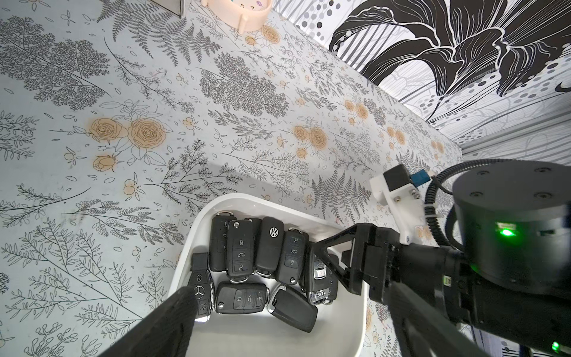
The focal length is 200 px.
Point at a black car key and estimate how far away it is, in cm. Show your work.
Location: (244, 298)
Edges: (215, 297), (268, 300)
Size in the image = √((268 - 215)² + (300 - 297)²) = 53 px
Real size ≈ 6.8 cm
Distance from the camera = focal length · real size / size in the image = 200 · 6.8 / 53 = 25.7 cm
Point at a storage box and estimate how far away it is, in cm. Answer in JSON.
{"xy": [252, 335], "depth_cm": 26.5}
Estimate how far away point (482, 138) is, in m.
0.738
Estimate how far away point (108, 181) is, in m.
0.230
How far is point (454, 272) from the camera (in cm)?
16.6
